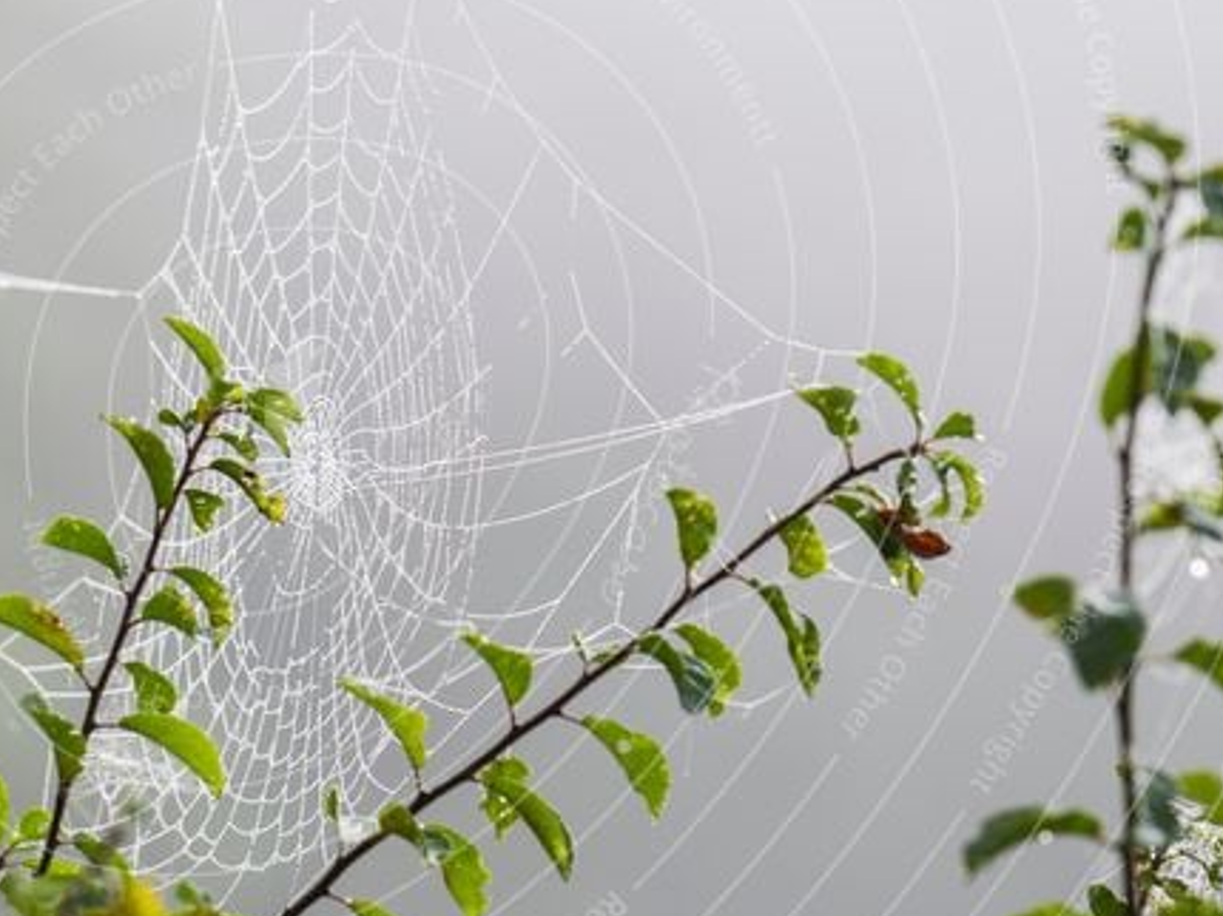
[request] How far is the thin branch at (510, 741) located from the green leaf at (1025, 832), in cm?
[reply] About 17.1 cm.
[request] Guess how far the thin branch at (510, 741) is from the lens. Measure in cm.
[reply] About 94.2 cm.
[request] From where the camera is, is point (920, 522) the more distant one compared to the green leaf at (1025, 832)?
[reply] Yep.
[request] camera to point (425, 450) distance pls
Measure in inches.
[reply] About 51.5 in.
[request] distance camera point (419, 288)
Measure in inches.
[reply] About 54.8 in.
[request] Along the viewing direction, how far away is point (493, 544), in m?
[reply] About 1.304 m.
